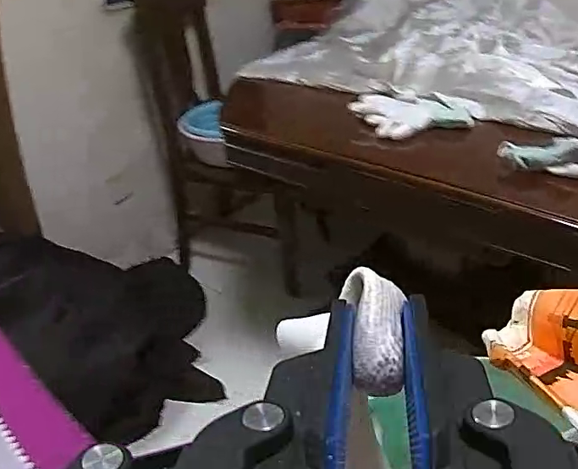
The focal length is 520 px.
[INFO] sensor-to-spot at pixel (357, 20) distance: 4.9 feet
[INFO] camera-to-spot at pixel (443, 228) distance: 2.3 feet
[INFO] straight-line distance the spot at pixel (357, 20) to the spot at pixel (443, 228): 3.4 feet
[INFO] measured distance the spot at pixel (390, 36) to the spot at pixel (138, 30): 2.5 feet
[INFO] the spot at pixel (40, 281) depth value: 4.2 feet
